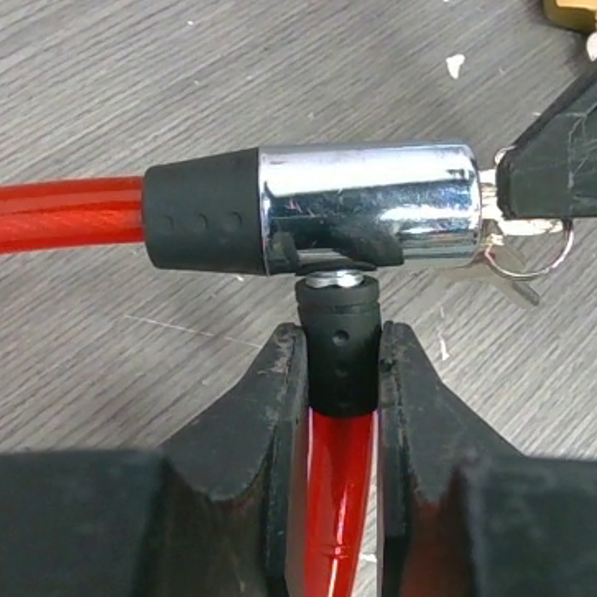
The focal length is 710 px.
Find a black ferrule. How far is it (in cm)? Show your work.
Pixel: (337, 310)
Edge pixels: (337, 288), (344, 416)
Apparent span = √((344 − 337)² + (416 − 288)²) = 128 px
Physical span ≈ 2.4 cm
Depth = focal length × physical span / apparent span = 710 × 2.4 / 128 = 13.3 cm
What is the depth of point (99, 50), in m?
0.218
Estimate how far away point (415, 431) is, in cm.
8.6
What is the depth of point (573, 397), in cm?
25.0
